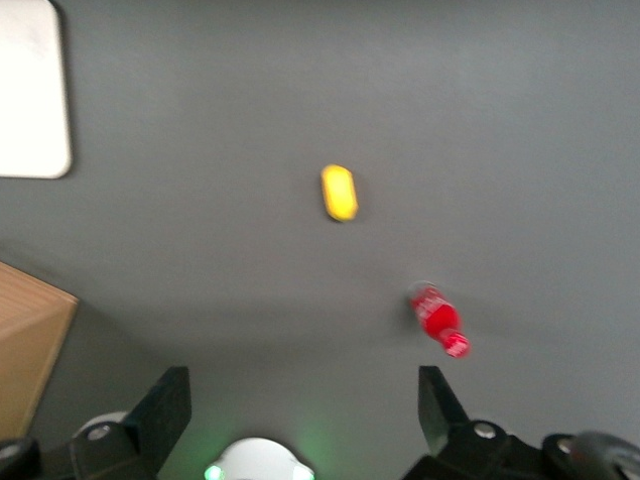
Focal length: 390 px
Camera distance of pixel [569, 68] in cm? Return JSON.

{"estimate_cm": 56.6}

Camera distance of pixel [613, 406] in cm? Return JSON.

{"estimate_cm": 65.9}

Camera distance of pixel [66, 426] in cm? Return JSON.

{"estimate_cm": 70.3}

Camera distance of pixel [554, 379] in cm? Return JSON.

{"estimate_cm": 65.4}

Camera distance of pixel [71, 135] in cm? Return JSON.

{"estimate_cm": 60.9}

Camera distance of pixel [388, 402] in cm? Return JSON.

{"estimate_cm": 67.1}

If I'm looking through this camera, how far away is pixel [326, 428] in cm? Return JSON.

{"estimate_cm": 68.5}

